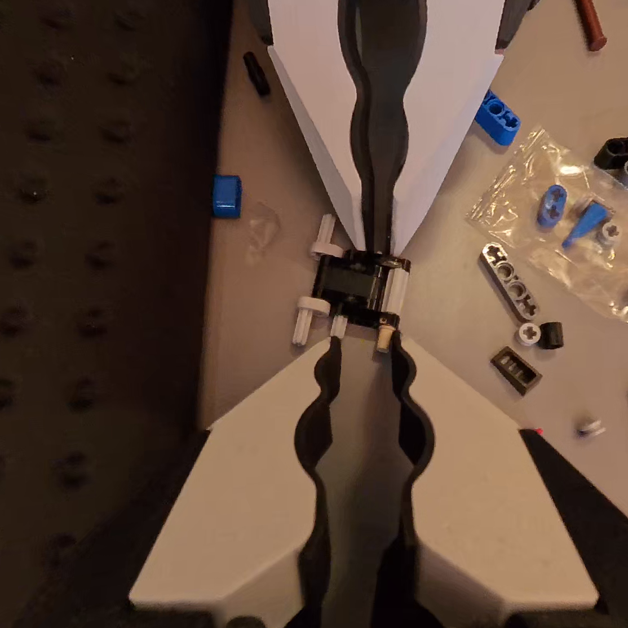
(1) what's the real distance the surface at (x=397, y=96) to the surface at (x=294, y=155)
I need it in m. Round it.
Solution: ~0.05m
(2) Using depth, how far is the surface at (x=288, y=464) from the surface at (x=166, y=87), in m? Round it.
Solution: ~0.14m
(3) How far is the surface at (x=562, y=370) from where the picture was taken, in m? Round it.
Solution: ~0.15m
